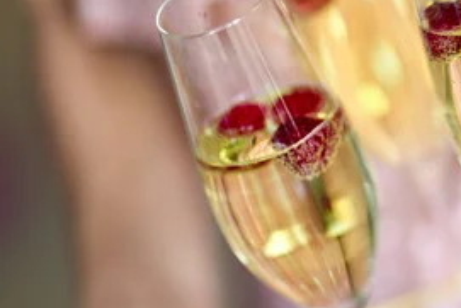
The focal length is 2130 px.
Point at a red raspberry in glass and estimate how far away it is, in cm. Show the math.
Pixel: (308, 143)
Edge pixels: (281, 159), (341, 125)
Span in pixels = √((341 - 281)² + (159 - 125)²) = 69 px
Real span ≈ 2.2 cm
Depth = focal length · real span / span in pixels = 2130 · 2.2 / 69 = 67.9 cm
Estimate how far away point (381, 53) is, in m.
0.798
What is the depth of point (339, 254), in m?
0.702
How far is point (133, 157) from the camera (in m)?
1.091
